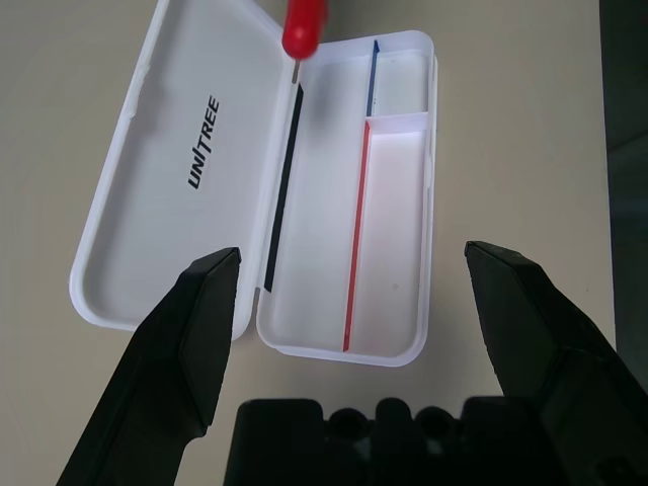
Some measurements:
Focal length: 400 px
Next, the distance between the spot at pixel 280,185 and the spot at pixel 152,432.
A: 7.4 inches
B: 4.0 inches
Answer: A
Next, the distance between the spot at pixel 59,33 and the spot at pixel 433,255.
A: 15.9 inches
B: 6.7 inches
C: 24.4 inches
D: 10.4 inches
Answer: A
Next, the distance between the spot at pixel 111,203 and the spot at pixel 93,149.
A: 15.1 inches
B: 7.3 inches
Answer: B
Quick one: depth of the spot at pixel 433,255?
A: 8.6 inches
B: 25.6 inches
C: 44.4 inches
D: 14.8 inches
Answer: A
